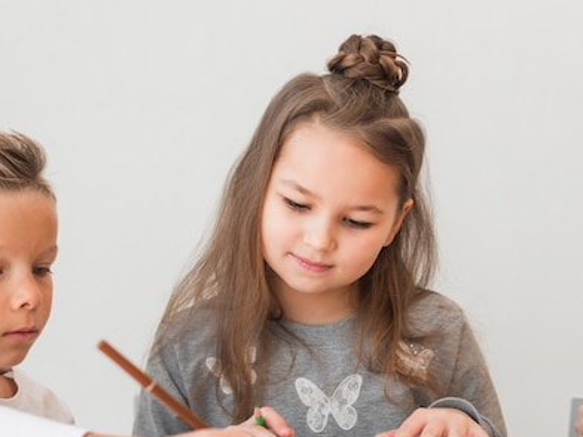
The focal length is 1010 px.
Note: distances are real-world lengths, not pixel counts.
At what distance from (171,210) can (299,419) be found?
71 cm

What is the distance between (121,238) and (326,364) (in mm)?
700

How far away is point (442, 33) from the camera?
1.93 metres

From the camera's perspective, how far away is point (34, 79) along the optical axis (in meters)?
1.86

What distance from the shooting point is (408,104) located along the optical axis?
6.37ft

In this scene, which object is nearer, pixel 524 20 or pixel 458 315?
pixel 458 315

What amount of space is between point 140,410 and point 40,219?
0.38 m

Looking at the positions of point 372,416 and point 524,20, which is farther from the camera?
point 524,20

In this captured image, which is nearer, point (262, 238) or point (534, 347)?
point (262, 238)

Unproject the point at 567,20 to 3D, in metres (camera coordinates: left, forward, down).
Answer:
(-0.54, 1.95, -0.39)

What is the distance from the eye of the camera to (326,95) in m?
1.29

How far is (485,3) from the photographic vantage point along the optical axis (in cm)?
193

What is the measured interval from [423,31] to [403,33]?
0.13ft

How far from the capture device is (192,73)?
1881 mm

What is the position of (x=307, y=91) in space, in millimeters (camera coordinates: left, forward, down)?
(-20, 1304, -164)

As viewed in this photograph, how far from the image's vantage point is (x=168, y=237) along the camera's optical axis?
1.90 meters

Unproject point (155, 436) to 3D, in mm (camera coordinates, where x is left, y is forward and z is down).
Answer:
(169, 1253, 271)

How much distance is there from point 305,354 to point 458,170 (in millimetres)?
739

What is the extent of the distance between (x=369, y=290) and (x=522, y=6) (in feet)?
2.71

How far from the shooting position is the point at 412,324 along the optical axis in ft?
4.53

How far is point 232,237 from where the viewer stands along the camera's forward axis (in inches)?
52.8
